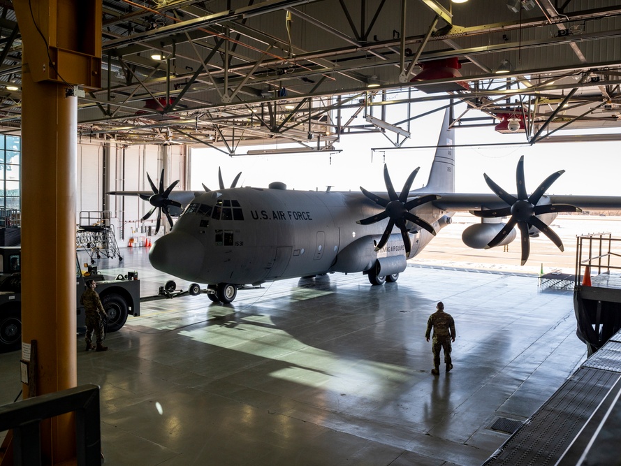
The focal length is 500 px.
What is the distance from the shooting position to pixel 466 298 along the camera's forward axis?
19.7 m

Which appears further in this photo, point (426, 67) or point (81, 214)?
point (81, 214)

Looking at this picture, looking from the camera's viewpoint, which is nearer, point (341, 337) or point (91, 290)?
point (91, 290)

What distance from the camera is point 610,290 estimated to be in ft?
37.6

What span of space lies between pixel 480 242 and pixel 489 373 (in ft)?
29.3

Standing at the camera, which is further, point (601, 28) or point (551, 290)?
point (551, 290)

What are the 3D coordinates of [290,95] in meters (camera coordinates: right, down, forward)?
(-0.57, -3.89, 14.27)

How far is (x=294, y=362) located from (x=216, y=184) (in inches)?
1561

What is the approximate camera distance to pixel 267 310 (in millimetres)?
17106

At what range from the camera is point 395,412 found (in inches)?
338

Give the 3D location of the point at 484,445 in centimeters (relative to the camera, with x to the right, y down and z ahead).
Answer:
(254, 310, 738)

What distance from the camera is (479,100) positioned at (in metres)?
18.6

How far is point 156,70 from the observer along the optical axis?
1613cm

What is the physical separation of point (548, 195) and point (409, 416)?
11.0m

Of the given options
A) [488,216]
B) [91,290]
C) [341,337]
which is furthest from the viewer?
[488,216]

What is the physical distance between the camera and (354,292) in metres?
21.1

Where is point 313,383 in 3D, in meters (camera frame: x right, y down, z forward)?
(0.06, 2.98, 10.00)

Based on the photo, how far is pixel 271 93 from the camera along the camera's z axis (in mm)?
19638

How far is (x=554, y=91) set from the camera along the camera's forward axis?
61.8ft

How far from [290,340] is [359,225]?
894 centimetres

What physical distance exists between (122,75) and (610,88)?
669 inches

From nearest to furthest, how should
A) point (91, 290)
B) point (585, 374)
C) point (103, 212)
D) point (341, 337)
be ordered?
point (585, 374), point (91, 290), point (341, 337), point (103, 212)

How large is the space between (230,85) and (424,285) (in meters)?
12.3
